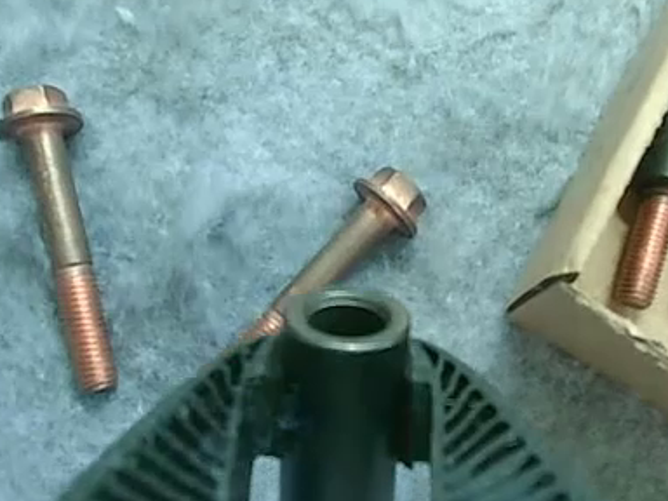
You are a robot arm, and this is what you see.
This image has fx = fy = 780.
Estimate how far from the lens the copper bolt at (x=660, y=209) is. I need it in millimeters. Roughly 199 mm from the viewpoint.
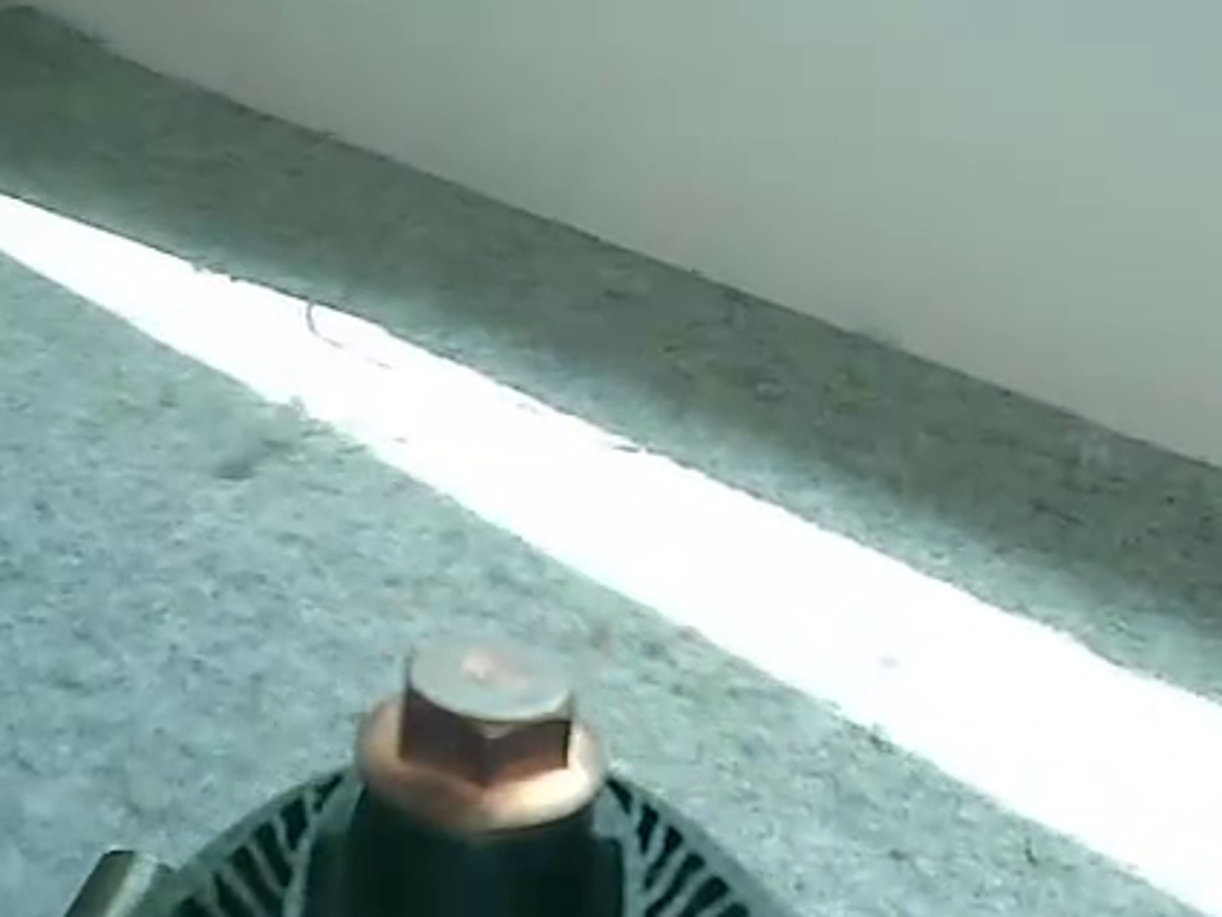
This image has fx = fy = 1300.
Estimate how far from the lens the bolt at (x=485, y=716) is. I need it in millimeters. Roughly 103 mm from the viewpoint.
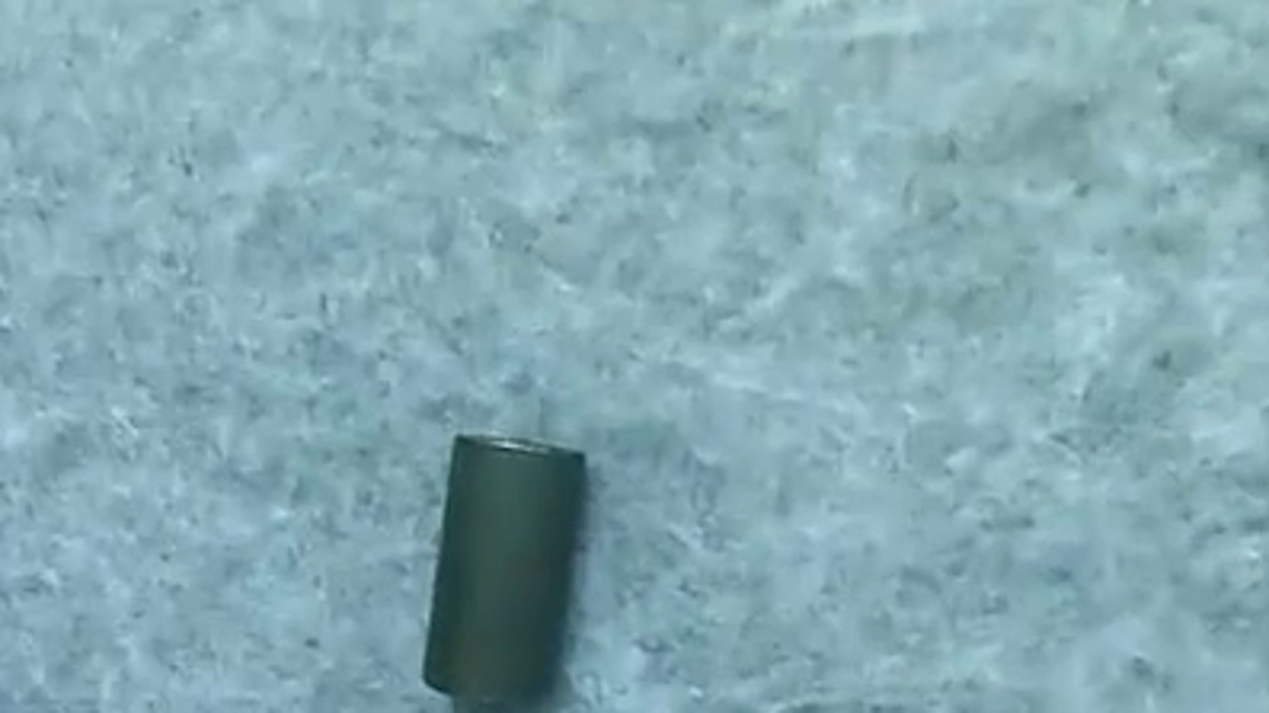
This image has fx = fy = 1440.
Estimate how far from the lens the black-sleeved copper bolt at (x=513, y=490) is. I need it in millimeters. Roughly 185 mm from the viewpoint.
